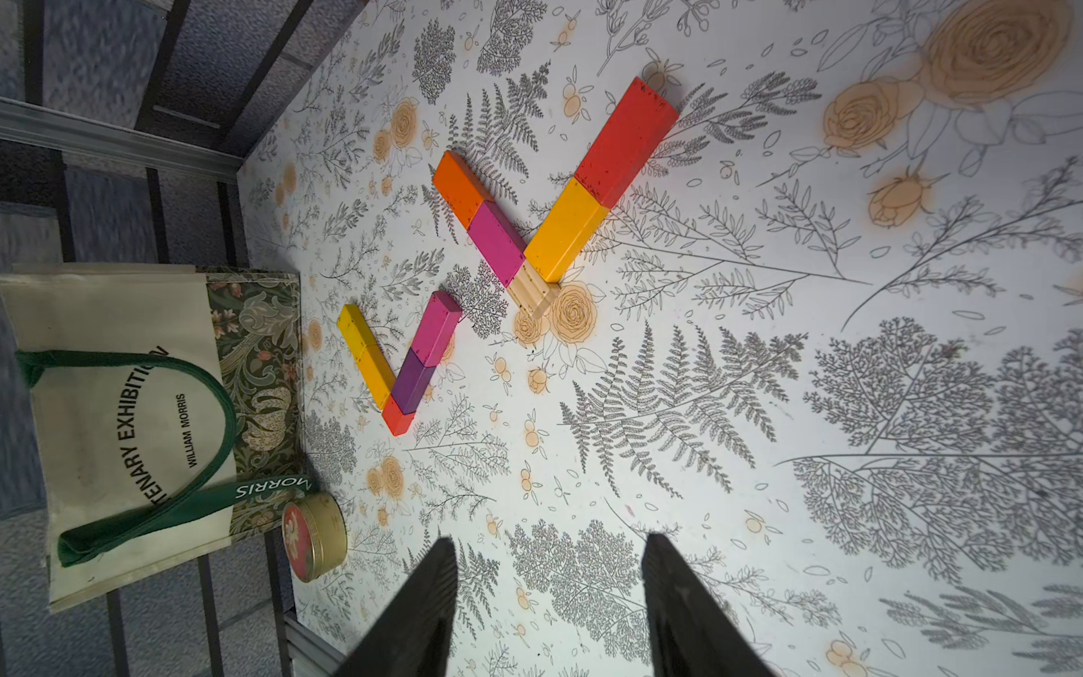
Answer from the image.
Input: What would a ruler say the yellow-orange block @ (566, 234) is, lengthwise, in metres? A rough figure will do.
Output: 0.06 m.
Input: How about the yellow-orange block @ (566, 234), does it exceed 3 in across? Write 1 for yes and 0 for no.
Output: 0
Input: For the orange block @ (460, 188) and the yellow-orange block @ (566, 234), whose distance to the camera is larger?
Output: The orange block.
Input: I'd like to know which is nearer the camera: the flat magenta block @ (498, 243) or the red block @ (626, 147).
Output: The red block.
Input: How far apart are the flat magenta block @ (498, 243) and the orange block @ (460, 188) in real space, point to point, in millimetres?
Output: 59 mm.
